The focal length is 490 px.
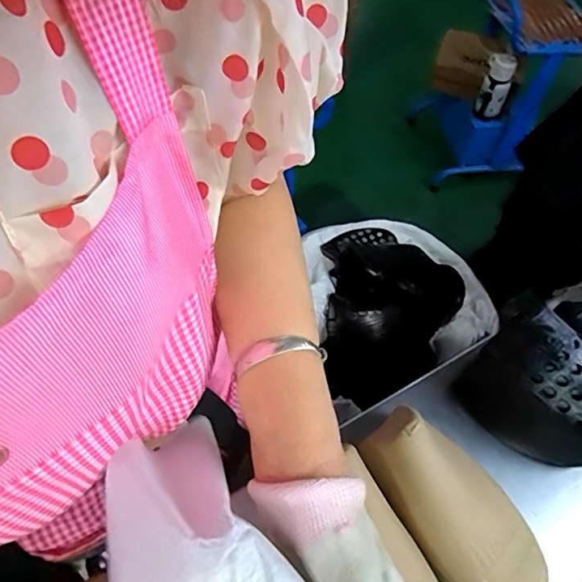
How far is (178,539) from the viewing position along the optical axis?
0.23 meters

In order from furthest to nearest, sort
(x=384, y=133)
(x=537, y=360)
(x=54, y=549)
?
(x=384, y=133)
(x=537, y=360)
(x=54, y=549)

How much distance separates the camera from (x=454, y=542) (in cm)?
44.2

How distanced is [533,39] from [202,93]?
1.41 meters

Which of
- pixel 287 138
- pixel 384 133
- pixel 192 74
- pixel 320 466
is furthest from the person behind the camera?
pixel 384 133

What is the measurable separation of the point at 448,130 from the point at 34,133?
168.2 cm

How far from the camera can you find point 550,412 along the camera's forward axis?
1.582 feet

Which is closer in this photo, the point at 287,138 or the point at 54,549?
the point at 287,138

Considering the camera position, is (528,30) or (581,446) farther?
(528,30)

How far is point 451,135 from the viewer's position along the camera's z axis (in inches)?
64.18

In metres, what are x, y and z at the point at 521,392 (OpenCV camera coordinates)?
(0.227, 0.099, 0.496)

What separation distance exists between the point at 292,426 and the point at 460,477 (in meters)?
0.25

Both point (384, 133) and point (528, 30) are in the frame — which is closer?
point (528, 30)

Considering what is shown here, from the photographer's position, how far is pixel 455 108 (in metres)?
1.59

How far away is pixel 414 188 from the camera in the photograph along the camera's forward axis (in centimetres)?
171.7

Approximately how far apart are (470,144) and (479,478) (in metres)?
1.34

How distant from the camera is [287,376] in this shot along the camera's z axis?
28.5 cm

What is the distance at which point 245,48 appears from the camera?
7.42 inches

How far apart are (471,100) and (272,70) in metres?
1.49

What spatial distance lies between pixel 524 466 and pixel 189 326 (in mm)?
446

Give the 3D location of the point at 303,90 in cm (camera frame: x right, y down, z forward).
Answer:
(0.5, -8.4, 20.1)

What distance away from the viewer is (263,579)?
22.4cm

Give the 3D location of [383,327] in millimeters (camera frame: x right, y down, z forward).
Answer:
(163, 63, 881)
